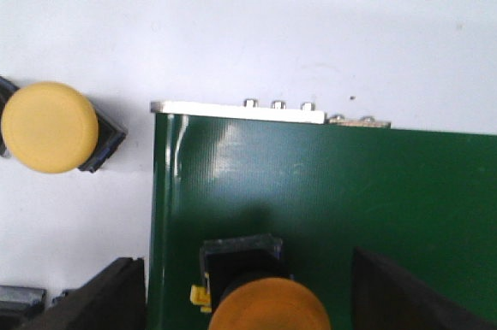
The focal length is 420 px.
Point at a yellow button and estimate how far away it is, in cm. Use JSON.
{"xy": [50, 124], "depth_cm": 17.6}
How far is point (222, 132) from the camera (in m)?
0.191
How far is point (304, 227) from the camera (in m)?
0.200
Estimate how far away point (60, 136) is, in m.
0.177
